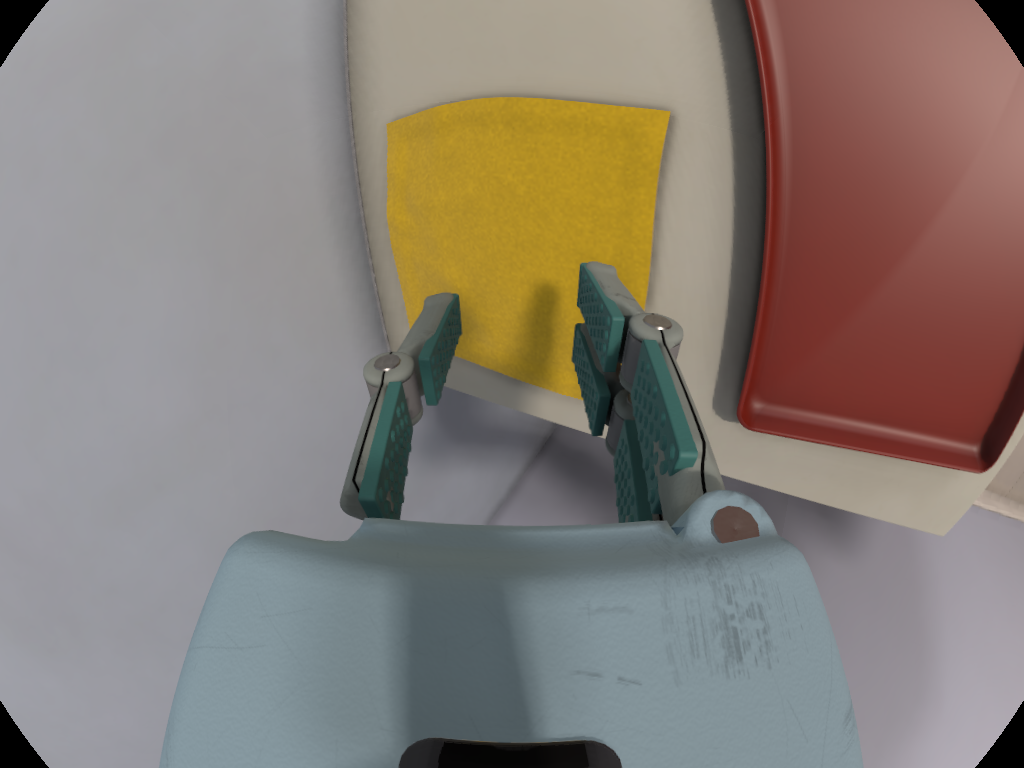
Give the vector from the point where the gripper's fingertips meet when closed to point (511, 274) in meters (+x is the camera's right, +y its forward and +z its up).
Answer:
(-0.003, 0.095, 0.052)

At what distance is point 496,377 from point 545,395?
0.04 metres

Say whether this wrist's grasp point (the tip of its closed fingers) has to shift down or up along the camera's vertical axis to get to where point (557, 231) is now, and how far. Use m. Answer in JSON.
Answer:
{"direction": "up", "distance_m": 0.069}

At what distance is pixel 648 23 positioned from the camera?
0.342 ft

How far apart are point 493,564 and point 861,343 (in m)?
0.22

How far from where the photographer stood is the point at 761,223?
5.39 inches

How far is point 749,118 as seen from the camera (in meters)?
0.11

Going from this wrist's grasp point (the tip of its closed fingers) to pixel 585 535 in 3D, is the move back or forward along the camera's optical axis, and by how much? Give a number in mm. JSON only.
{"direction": "back", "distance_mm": 85}

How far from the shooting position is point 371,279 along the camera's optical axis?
0.977 ft

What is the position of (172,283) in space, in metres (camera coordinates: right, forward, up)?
(-0.206, 0.146, 0.061)

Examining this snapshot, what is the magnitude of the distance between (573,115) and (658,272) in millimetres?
96

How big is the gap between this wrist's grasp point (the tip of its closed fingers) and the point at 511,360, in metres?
0.13

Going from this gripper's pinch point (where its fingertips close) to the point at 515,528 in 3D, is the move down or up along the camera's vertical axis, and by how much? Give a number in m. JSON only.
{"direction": "down", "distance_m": 0.037}

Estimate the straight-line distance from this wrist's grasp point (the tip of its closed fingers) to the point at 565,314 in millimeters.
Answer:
99

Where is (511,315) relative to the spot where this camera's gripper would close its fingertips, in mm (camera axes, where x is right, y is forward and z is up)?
(-3, 113, 28)

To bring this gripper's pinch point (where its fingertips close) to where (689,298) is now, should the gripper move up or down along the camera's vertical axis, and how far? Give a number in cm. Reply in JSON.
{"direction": "up", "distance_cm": 2.9}

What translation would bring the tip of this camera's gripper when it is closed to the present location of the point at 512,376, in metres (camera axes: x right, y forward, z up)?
(-0.002, 0.141, -0.012)

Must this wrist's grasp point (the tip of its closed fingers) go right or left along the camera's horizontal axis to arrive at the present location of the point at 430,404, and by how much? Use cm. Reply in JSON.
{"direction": "left", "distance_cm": 2.7}

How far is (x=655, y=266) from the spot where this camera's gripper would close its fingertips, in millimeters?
102

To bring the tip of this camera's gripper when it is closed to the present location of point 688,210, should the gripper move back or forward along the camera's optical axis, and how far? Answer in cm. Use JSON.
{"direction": "forward", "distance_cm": 2.5}
